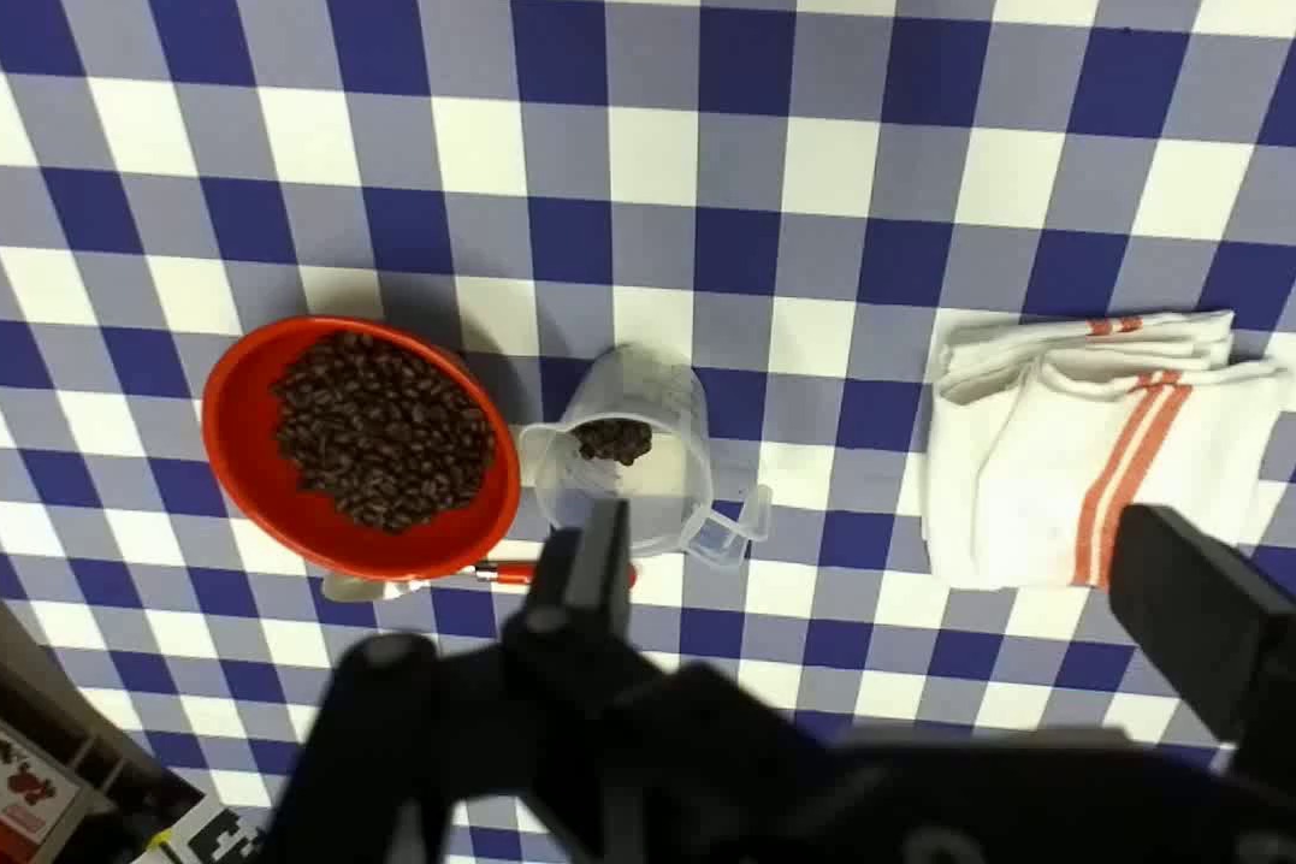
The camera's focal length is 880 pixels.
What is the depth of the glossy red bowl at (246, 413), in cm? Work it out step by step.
Actual size ≈ 16.2 cm
Edge pixels: (210, 373), (509, 523)
Size in the image = sqrt((509 - 210)^2 + (523 - 373)^2) = 335 px
Depth = focal length * actual size / size in the image = 880 * 16.2 / 335 = 42.6 cm
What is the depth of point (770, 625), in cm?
56.7
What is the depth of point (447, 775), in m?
0.108
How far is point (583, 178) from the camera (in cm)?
41.5
